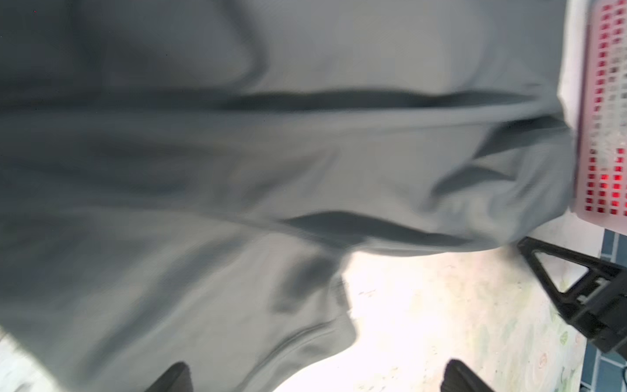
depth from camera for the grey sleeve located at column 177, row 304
149 mm
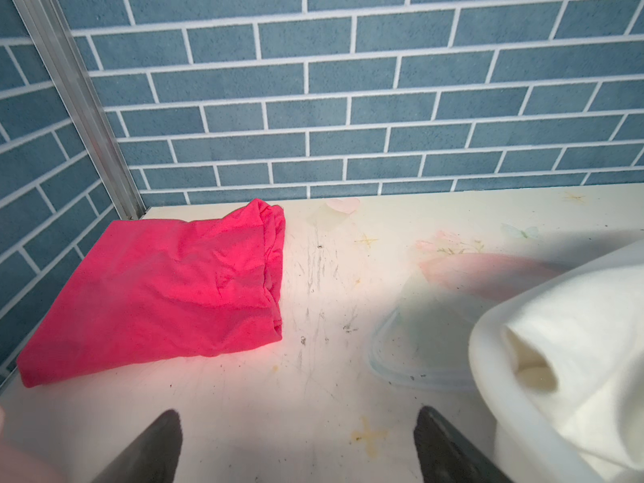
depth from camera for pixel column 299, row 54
373 mm
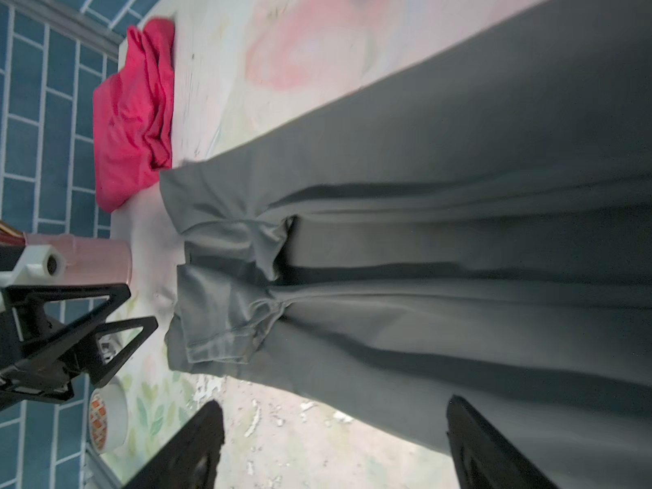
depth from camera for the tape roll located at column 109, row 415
417 mm
